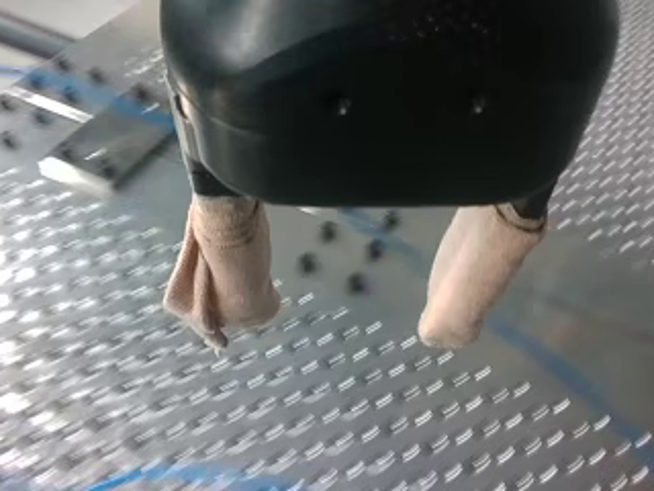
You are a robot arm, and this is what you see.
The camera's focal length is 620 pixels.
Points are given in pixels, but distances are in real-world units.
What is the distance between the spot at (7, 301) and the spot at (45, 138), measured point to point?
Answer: about 13.6 cm
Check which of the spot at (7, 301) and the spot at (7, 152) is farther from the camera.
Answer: the spot at (7, 152)
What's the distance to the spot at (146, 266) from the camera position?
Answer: about 34.4 cm
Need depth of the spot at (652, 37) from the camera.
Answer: about 60.7 cm
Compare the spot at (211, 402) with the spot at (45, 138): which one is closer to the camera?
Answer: the spot at (211, 402)
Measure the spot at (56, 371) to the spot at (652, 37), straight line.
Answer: about 60.0 cm
